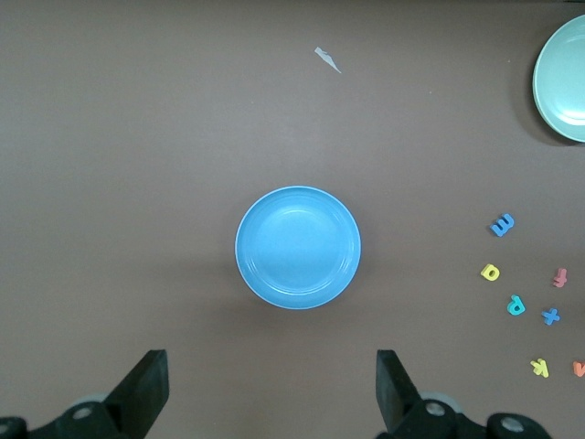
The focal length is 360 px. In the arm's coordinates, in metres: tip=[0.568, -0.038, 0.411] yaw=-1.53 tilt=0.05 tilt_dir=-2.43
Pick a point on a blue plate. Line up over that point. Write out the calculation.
Blue plate: at (297, 238)
Going straight down, the gripper lands at: (281, 229)
Offset right in the image ≈ 0.025 m
Offset up in the image ≈ -0.014 m
Image right, in the arm's axes = (cos(yaw), sin(yaw)) = (cos(-1.53), sin(-1.53)) = (0.041, -0.999)
Image up, in the arm's axes = (-sin(yaw), cos(yaw)) = (0.999, 0.041)
Move = offset right × image right + offset up × image up = 0.025 × (0.041, -0.999) + (-0.014) × (0.999, 0.041) = (-0.013, -0.026) m
Goal = tip + move = (0.568, -0.038) + (-0.013, -0.026) = (0.555, -0.064) m
Length of the move = √((-0.013)² + (-0.026)²) = 0.029 m
Lined up before moving (within 0.02 m)? 0.029 ≥ 0.02, so no
